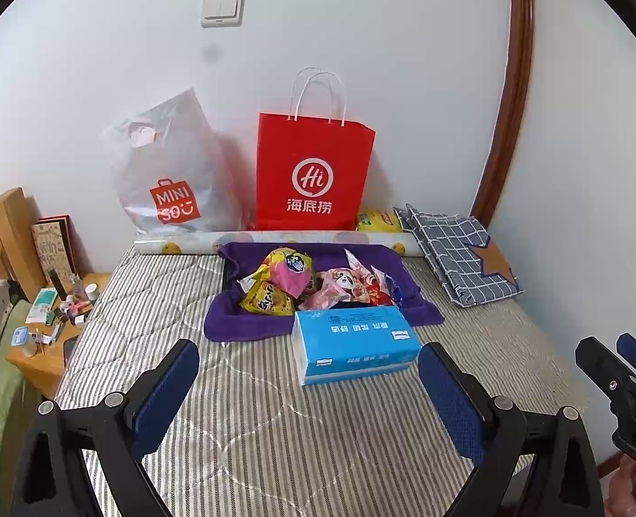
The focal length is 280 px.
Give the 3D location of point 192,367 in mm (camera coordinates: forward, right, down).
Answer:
(96, -50, 43)

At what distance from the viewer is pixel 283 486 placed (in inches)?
8.33

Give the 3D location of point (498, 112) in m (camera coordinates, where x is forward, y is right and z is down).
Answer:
(0.624, 0.555, -0.449)

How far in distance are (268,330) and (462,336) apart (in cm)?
34.0

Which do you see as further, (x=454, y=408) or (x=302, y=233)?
(x=302, y=233)

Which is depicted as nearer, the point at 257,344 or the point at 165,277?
the point at 257,344

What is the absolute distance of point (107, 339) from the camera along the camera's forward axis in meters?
0.316

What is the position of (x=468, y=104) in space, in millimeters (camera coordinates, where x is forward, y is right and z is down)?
(606, 426, -434)

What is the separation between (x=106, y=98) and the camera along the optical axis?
1.392 feet

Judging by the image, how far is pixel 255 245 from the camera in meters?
0.532

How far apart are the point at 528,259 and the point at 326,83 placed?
2.301 ft

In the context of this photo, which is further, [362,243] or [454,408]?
[362,243]

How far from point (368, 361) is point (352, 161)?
39.5 cm

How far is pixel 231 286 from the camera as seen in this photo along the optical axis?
44.6cm

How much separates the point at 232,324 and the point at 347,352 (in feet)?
0.525

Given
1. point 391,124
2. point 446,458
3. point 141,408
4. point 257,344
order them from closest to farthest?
1. point 141,408
2. point 446,458
3. point 257,344
4. point 391,124

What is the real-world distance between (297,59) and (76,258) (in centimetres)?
85.6

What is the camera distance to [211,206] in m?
0.510

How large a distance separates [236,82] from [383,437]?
0.690 metres

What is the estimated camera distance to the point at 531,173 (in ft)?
1.914

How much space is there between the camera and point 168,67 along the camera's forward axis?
1.423 feet

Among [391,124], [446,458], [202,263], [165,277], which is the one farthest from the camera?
[391,124]

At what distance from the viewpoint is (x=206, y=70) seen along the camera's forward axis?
0.463 m
